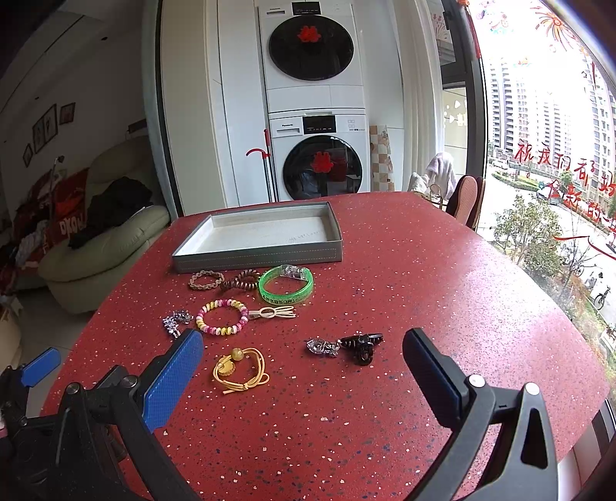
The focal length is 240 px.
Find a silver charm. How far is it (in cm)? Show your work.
Position in the image: (319, 347)
Edges: (306, 343), (338, 350)
Apparent size = √((338 - 306)² + (350 - 343)²) = 33 px
True size ≈ 3.3 cm
Distance = focal length · true size / apparent size = 240 · 3.3 / 33 = 24.0 cm
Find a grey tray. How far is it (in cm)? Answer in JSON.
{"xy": [298, 234], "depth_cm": 46.4}
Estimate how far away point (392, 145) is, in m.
1.443
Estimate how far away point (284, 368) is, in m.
0.214
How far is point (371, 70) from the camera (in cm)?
115.7
